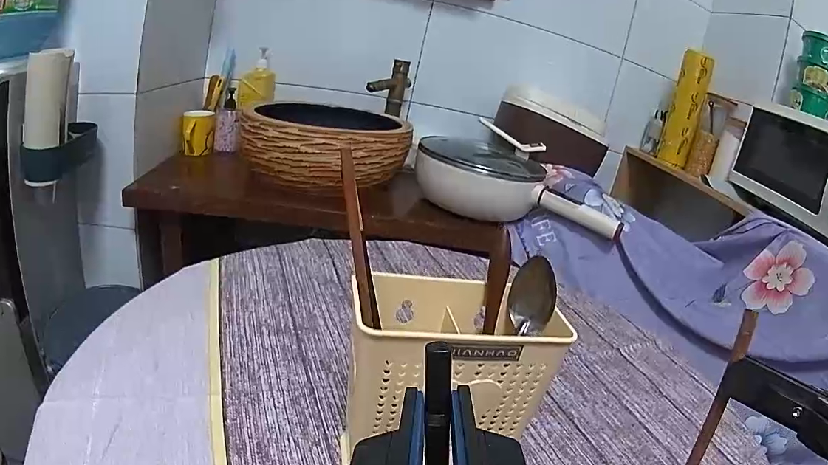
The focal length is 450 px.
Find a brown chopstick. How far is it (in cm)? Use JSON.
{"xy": [360, 252], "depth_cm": 28.3}
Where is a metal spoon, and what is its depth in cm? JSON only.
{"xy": [533, 296], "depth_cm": 32.3}
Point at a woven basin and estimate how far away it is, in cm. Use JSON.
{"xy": [326, 145], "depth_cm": 79.5}
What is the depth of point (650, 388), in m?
0.52
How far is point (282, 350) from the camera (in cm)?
44.7
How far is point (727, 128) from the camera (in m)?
1.01
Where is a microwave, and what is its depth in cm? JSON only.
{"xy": [803, 163], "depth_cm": 76.0}
